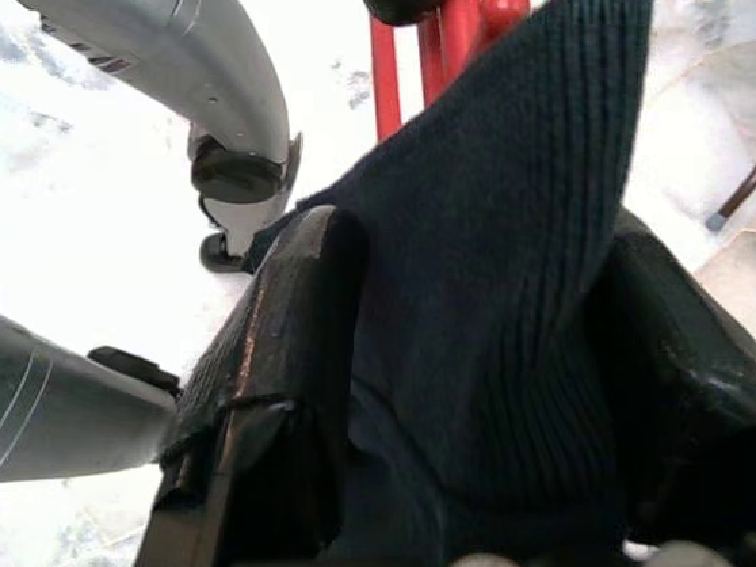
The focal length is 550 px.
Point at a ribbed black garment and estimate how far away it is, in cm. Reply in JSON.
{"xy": [485, 205], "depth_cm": 6.5}
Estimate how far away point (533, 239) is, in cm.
6.2
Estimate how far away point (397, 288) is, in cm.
9.1
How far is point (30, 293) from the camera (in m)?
0.762
